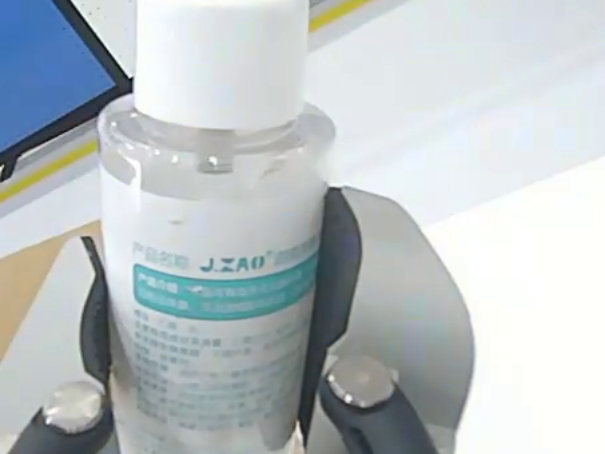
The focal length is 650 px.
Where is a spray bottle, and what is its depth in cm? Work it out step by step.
Location: (210, 156)
Opposite edges: (102, 178), (321, 169)
Apparent span = √((321 - 102)² + (178 - 169)²) = 219 px
Actual span ≈ 3.3 cm
Distance = focal length × actual span / apparent span = 650 × 3.3 / 219 = 9.8 cm
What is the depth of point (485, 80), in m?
1.699
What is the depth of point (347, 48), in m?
2.135
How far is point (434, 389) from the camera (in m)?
0.088
